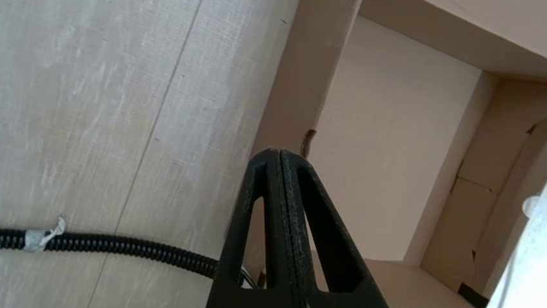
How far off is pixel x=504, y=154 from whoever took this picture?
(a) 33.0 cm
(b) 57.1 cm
b
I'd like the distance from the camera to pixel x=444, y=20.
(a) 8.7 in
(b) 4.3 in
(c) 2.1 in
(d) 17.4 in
d
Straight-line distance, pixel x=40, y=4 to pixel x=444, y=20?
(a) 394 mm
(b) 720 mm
a
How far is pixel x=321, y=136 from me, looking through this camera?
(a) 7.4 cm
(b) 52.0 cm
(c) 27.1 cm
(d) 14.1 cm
b
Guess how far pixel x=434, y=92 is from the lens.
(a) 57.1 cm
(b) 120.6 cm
a
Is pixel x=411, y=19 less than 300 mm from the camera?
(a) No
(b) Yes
a
